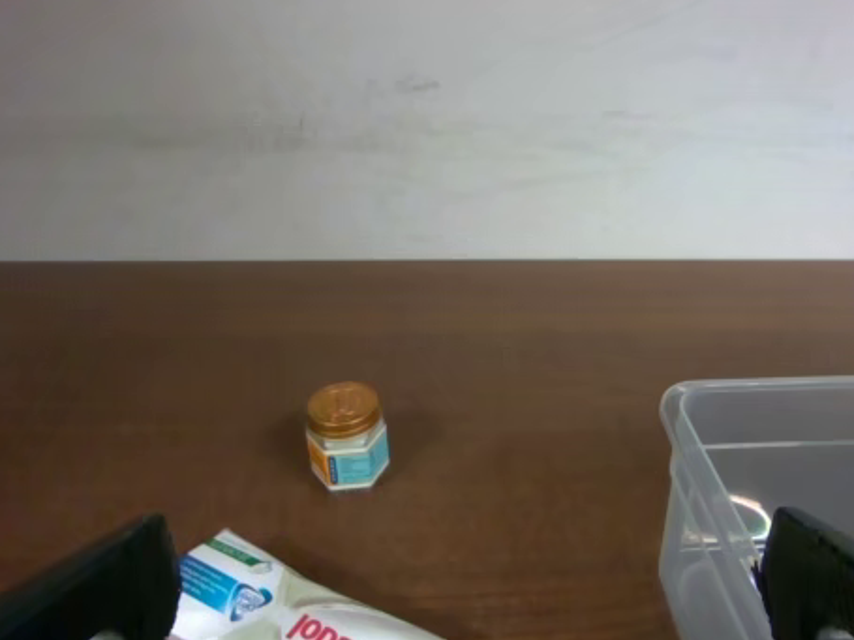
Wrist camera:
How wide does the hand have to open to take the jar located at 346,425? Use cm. ~4.3 centimeters
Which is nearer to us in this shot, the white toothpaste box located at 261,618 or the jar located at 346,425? the white toothpaste box
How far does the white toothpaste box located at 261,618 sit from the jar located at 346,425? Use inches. ~4.2 inches
